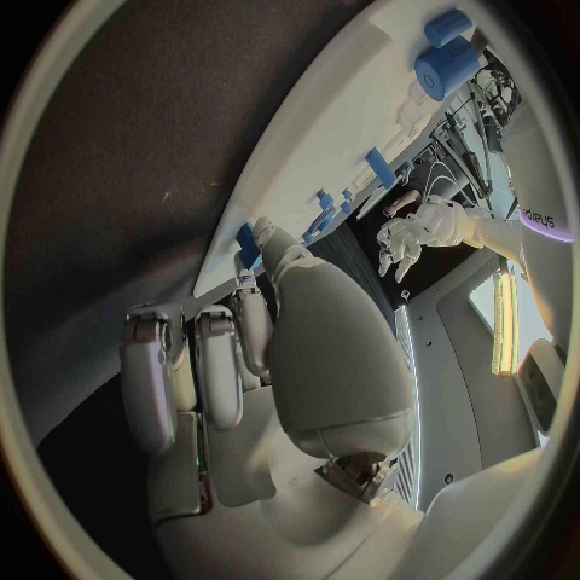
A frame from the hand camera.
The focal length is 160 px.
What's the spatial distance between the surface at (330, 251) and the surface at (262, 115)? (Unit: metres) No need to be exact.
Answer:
1.56
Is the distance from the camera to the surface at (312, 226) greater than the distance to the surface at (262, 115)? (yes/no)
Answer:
yes
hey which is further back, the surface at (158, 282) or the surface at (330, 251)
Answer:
surface at (330, 251)
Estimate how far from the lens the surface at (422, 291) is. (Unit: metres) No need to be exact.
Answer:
2.46
